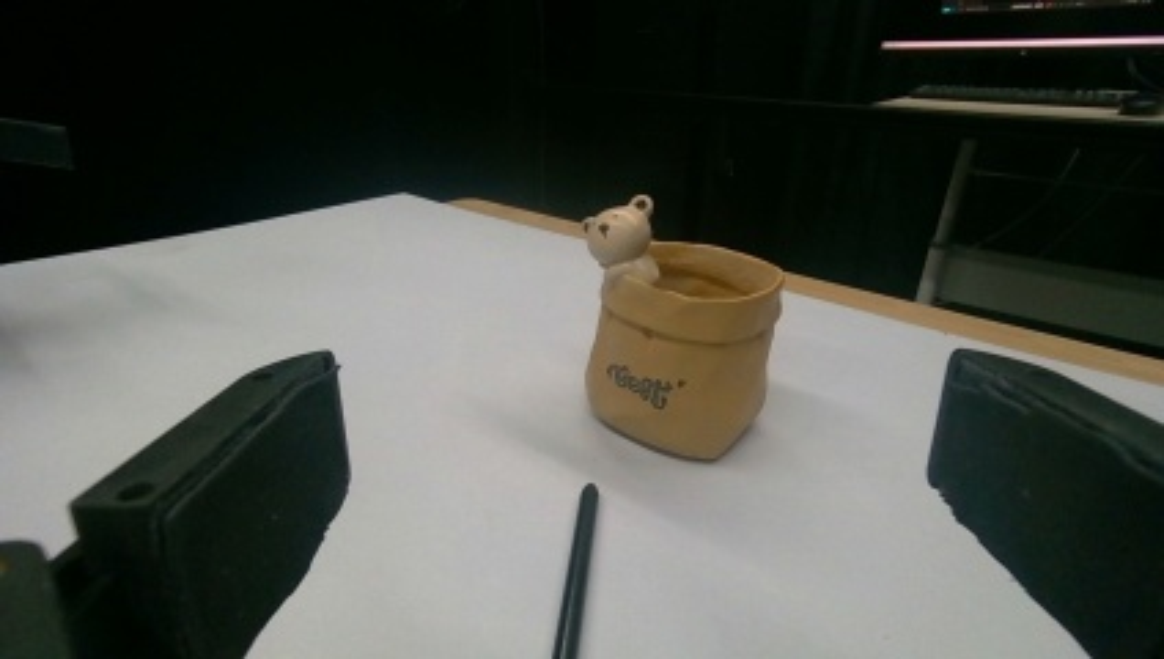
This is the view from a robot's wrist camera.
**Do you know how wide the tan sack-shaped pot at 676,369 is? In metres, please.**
About 0.074 metres.

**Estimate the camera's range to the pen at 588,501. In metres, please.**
About 0.234 metres.

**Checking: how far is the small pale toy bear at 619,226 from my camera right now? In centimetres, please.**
About 24.6 centimetres.

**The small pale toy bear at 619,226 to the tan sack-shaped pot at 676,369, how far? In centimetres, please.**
About 6.3 centimetres.

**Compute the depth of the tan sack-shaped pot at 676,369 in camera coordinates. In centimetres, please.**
About 24.5 centimetres.

